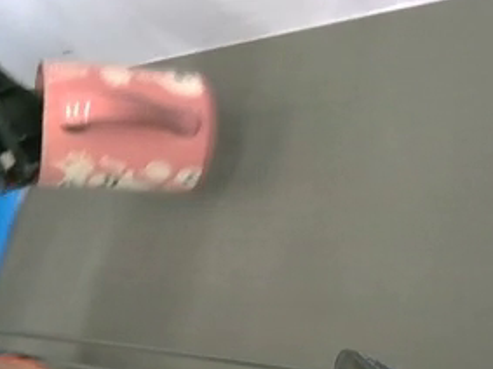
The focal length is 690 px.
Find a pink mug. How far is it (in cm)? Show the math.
Pixel: (121, 127)
Edges: (44, 123), (214, 131)
Size in the image = sqrt((214 - 44)^2 + (131 - 123)^2) = 170 px
Actual size: about 11.3 cm
Depth = focal length * actual size / size in the image = 690 * 11.3 / 170 = 45.9 cm
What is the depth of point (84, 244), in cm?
61.4
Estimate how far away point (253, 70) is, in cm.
57.6
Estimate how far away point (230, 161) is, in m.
0.550
